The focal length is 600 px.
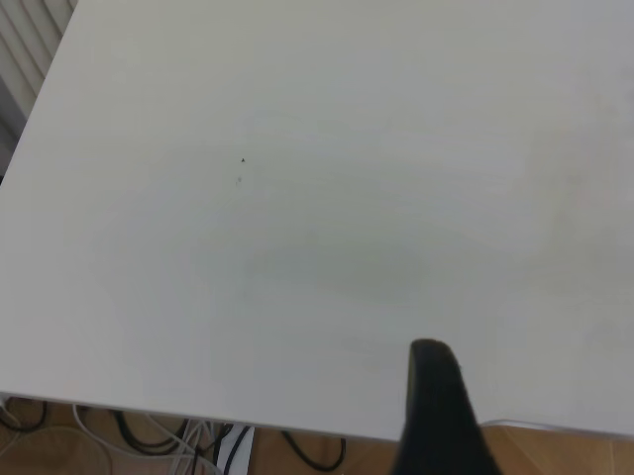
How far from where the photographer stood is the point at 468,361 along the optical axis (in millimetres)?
474

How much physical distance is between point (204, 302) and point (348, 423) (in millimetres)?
154

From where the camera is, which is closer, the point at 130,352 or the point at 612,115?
the point at 130,352

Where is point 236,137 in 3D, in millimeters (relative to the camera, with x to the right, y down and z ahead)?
(-83, -103, 577)

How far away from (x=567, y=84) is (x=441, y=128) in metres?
0.131

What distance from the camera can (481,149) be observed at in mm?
558

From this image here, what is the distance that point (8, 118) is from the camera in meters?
0.748

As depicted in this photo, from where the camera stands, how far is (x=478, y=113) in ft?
1.891

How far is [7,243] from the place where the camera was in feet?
1.766

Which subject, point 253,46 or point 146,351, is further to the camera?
point 253,46

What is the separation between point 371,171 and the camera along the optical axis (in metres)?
0.554

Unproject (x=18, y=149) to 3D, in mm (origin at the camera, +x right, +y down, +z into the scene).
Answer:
(-290, -90, 582)

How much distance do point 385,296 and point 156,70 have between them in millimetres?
332

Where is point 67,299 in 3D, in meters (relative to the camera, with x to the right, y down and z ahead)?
(-0.214, 0.046, 0.513)

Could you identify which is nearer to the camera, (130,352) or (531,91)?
(130,352)

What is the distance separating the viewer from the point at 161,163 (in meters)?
0.568

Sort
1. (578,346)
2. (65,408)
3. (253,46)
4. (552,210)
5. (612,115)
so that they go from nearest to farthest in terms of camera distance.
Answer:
(578,346), (552,210), (612,115), (253,46), (65,408)

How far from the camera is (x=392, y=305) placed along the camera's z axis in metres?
0.497

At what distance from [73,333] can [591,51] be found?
0.546 meters

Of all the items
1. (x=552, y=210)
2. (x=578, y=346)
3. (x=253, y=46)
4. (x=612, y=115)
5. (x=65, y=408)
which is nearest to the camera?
(x=578, y=346)

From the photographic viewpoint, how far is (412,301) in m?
0.498

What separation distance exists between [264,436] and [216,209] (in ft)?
2.660

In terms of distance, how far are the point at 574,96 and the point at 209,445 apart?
97.8 centimetres
